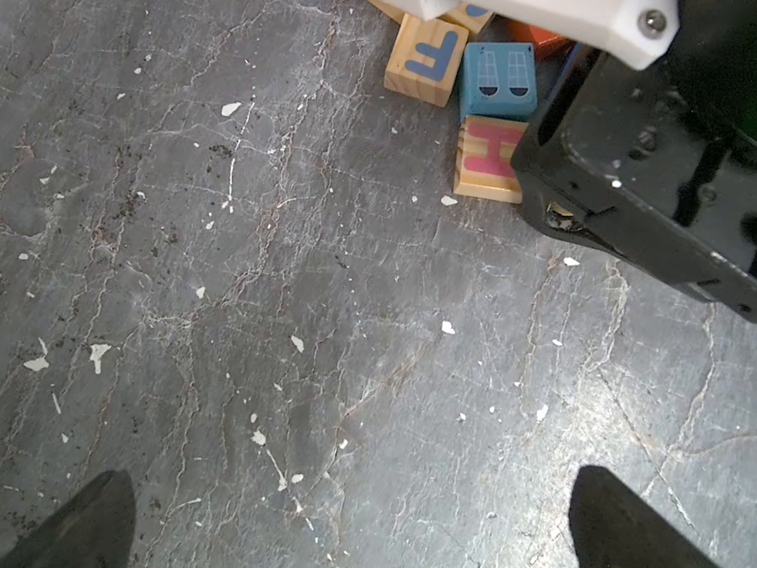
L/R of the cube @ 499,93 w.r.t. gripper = right
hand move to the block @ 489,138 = 0.057 meters to the right / 0.029 meters up / 0.133 meters forward
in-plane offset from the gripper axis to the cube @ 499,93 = 0.061 meters to the right / 0.045 meters up
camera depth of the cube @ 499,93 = 0.201 meters
